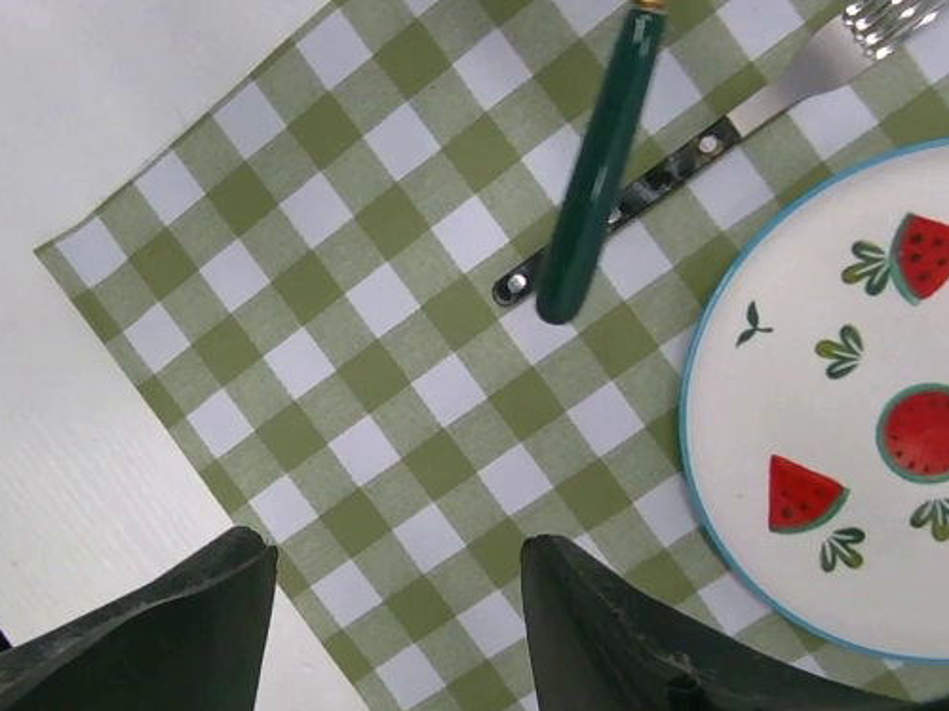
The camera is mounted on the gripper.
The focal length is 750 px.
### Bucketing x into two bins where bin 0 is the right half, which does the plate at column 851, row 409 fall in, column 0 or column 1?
column 0

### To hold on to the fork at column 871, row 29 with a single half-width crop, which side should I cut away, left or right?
left

